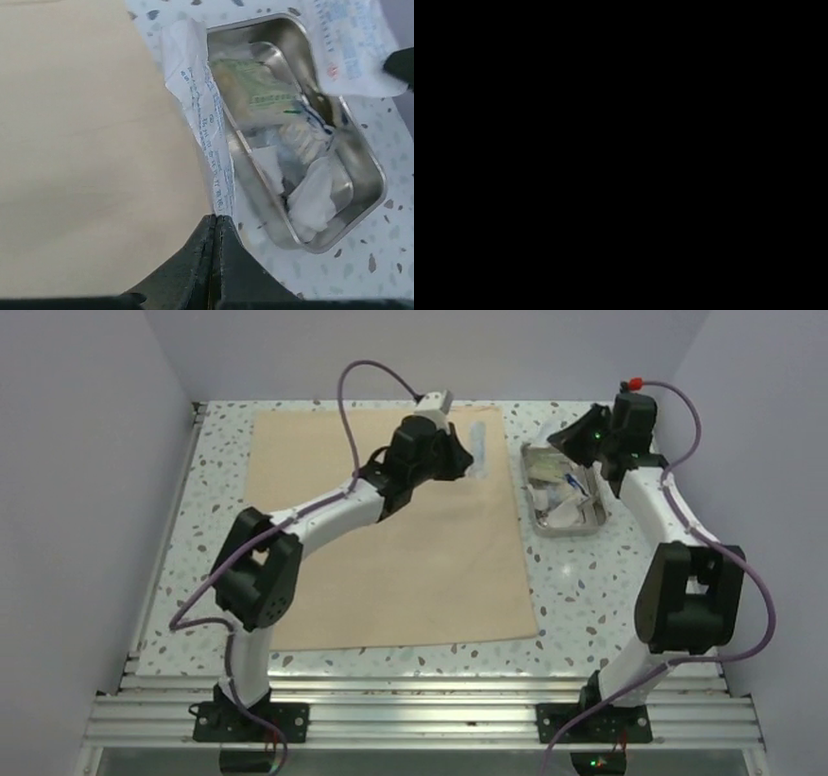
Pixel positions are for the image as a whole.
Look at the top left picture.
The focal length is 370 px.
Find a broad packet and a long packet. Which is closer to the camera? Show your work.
Broad packet: at (346, 29), depth ≈ 23.2 cm
Long packet: at (200, 109), depth ≈ 13.1 cm
Comparison: 13.1 < 23.2
Closer to the camera: long packet
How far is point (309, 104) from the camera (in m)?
0.454
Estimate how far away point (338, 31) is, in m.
0.234
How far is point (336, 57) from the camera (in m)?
0.234
